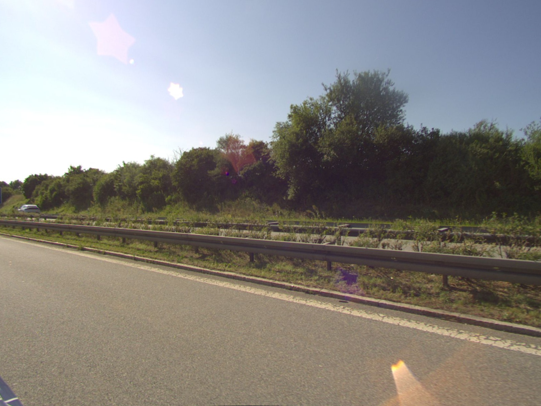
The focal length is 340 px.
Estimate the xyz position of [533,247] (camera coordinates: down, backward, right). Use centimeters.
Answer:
(61, -501, 372)

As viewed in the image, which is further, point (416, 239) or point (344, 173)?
point (344, 173)

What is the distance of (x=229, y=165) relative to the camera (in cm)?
3456

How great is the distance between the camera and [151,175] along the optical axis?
147 ft

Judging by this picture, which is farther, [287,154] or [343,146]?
[287,154]

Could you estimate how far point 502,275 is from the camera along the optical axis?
4.55 metres

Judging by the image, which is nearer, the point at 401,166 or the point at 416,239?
the point at 416,239

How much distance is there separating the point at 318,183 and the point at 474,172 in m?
10.5

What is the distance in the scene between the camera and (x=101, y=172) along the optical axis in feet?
202

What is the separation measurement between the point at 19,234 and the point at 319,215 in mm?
18563

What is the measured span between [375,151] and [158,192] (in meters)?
28.6

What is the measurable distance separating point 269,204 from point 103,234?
19.2 meters

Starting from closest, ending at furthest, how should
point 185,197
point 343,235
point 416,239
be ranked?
point 416,239 < point 343,235 < point 185,197

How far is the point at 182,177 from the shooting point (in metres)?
37.4

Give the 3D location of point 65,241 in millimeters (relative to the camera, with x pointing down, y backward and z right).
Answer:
(1499, -13081, -8222)

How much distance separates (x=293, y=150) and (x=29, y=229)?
1750 cm

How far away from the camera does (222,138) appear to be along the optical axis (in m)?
34.4

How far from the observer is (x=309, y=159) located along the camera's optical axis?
29.6 m

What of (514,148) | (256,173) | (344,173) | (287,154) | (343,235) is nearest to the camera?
(343,235)

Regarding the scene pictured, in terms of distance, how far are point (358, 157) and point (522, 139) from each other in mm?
8939

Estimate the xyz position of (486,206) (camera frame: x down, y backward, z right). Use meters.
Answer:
(0.18, -19.66, 12.09)

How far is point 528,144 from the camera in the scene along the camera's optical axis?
1987 cm

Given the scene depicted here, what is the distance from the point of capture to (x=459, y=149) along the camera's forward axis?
21.3m
